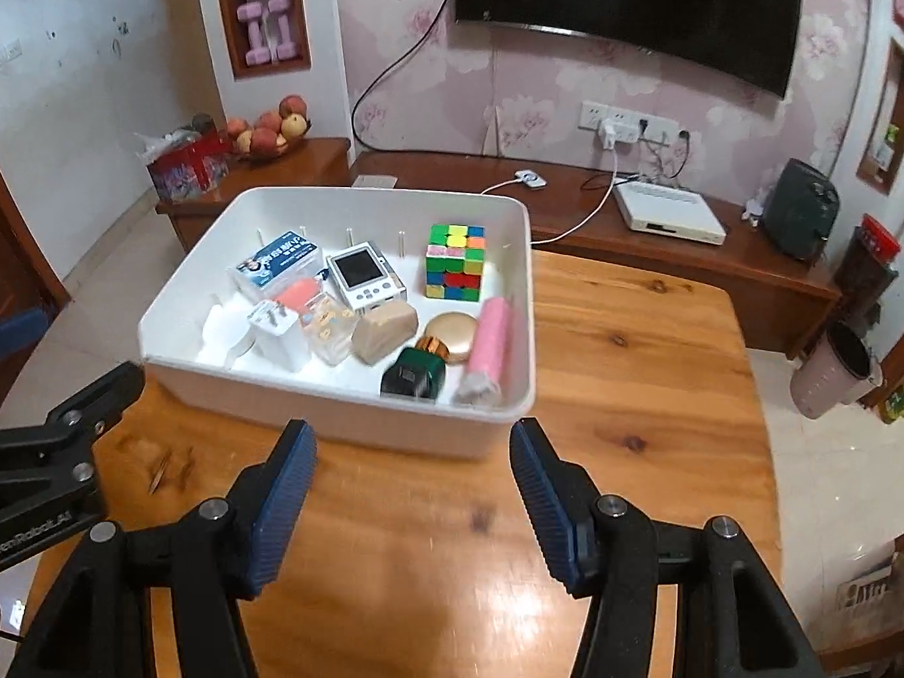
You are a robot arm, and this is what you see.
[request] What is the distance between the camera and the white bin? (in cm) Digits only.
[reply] 23.8
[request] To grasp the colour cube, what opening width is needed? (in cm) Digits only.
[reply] 5.2
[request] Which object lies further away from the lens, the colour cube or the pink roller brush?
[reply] colour cube
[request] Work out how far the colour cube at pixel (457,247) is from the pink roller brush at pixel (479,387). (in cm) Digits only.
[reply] 13.7
